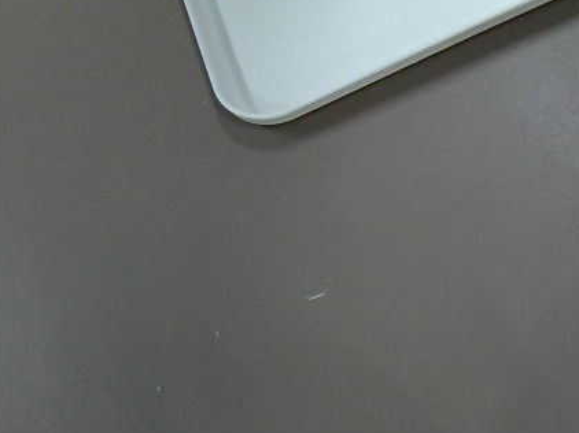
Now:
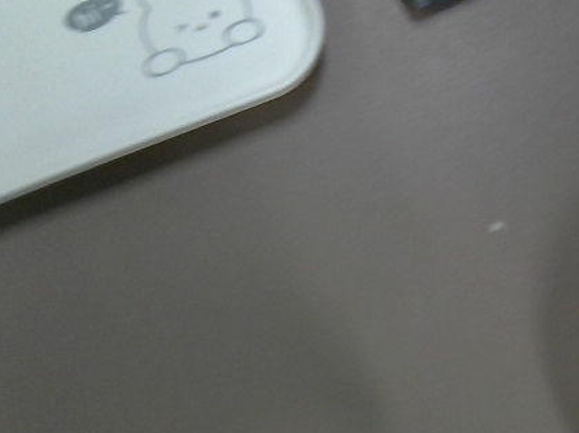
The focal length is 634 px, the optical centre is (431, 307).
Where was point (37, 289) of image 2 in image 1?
[507, 109]
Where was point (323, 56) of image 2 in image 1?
out of view
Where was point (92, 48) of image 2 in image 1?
out of view
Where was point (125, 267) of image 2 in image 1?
out of view
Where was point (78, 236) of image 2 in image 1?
[541, 62]
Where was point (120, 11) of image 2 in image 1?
out of view
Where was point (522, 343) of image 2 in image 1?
out of view
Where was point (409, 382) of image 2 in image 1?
out of view
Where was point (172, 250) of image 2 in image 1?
out of view
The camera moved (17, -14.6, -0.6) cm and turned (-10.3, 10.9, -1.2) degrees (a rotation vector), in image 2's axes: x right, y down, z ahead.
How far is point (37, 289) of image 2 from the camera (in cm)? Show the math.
Match in image 1: (507, 109)
Lens distortion: small
Without the rotation = (507, 109) rotated by (10.3, -10.9, 1.2) degrees = (392, -23)
Disparity in x = 392 - 37 = 355 px
Pixels from centre = 392 - 431 = -39 px
Depth = (focal length × move right - pixels from centre × move ahead) / disparity = (634 × 17 - (-39) × (-0.6)) / 355 = (10778 - 23.4) / 355 = 10754.6 / 355 = 30.3 cm
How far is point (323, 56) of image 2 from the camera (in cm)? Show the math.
Match in image 1: out of view, so can't triangulate
Depth ≈ 31.9 cm
